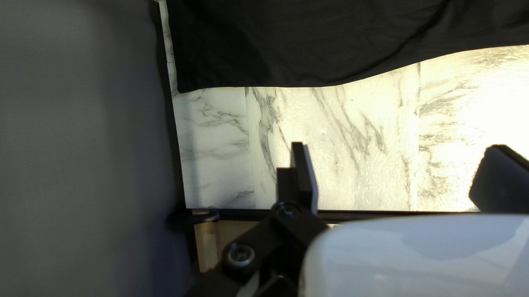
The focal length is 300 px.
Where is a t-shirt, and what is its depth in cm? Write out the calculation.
Location: (264, 49)
Endpoints: (173, 46), (502, 46)
Size in the image = 502 - 173 = 329 px
True size ≈ 56.1 cm
Distance from the camera = focal length · true size / size in the image = 300 · 56.1 / 329 = 51.2 cm
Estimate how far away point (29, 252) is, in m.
0.364
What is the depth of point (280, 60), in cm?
54.1
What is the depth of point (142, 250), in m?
0.558
